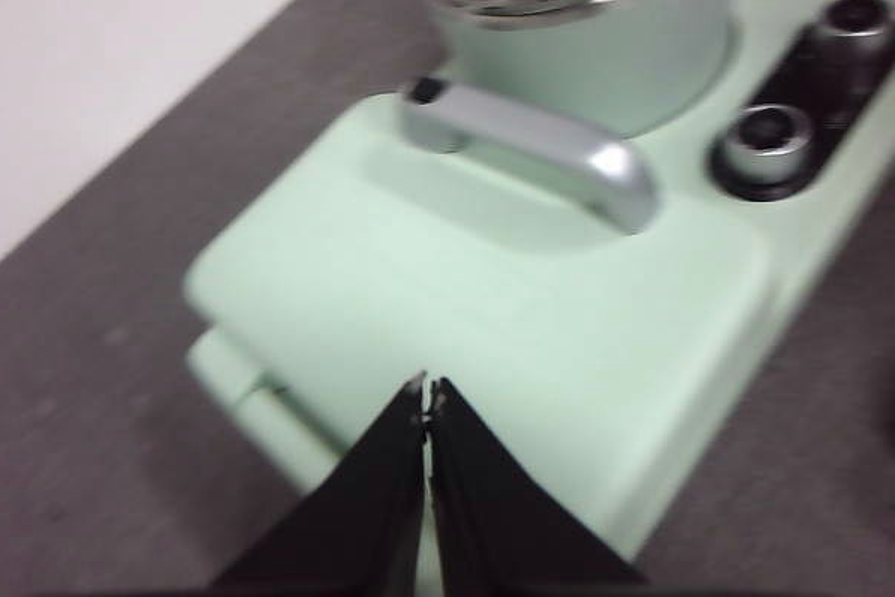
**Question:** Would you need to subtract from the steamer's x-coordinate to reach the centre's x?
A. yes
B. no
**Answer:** A

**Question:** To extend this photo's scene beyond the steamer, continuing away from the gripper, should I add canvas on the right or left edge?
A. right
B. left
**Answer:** A

